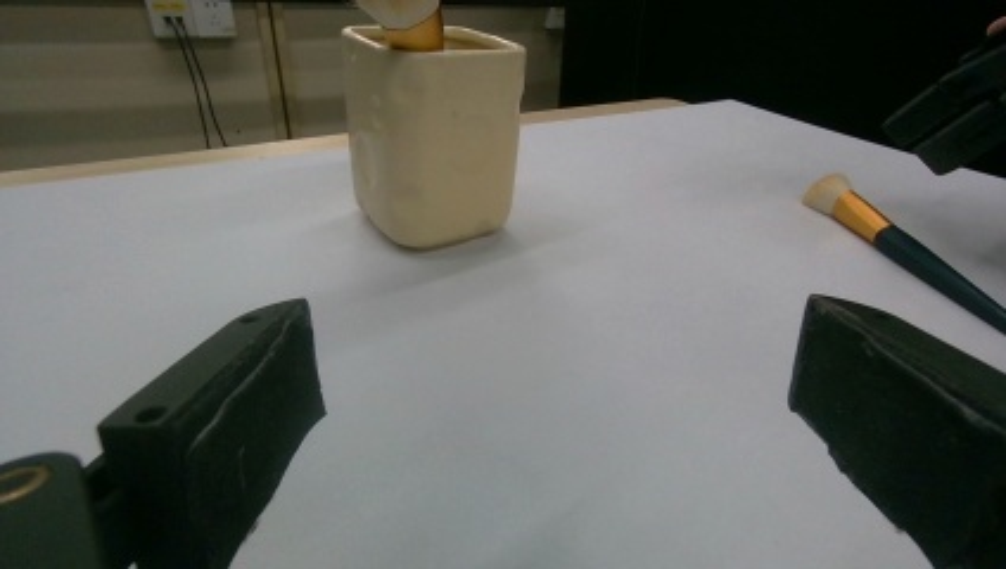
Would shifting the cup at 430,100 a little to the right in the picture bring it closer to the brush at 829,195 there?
yes
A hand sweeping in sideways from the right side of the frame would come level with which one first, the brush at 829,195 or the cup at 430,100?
the brush
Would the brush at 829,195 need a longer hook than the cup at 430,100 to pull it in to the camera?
yes
